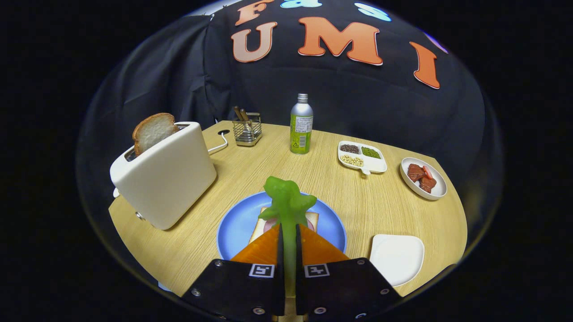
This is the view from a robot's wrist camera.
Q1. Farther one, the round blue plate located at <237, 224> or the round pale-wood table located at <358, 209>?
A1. The round pale-wood table

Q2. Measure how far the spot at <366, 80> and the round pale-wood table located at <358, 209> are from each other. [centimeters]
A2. 57.2 cm

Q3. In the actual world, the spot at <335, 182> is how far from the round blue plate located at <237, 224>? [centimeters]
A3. 24.5 cm

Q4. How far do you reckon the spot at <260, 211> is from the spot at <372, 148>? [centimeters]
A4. 44.2 cm

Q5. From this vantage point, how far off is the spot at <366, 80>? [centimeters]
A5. 44.3 cm

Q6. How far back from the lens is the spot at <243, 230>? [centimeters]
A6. 21.6 cm

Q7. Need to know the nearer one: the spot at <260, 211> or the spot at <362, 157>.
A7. The spot at <260, 211>

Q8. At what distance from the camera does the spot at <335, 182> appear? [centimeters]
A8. 34.7 cm

